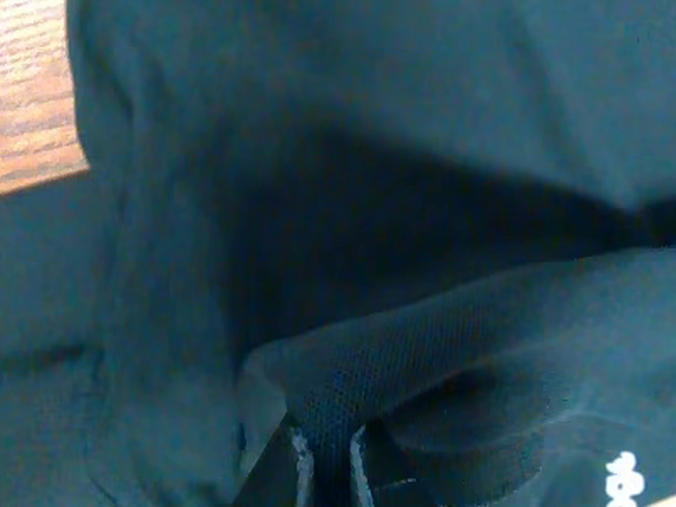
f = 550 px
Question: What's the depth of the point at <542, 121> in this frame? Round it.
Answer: roughly 21 centimetres

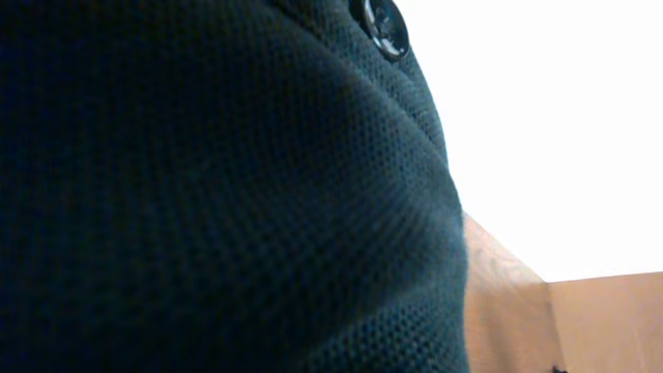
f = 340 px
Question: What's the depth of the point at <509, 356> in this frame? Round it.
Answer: roughly 65 centimetres

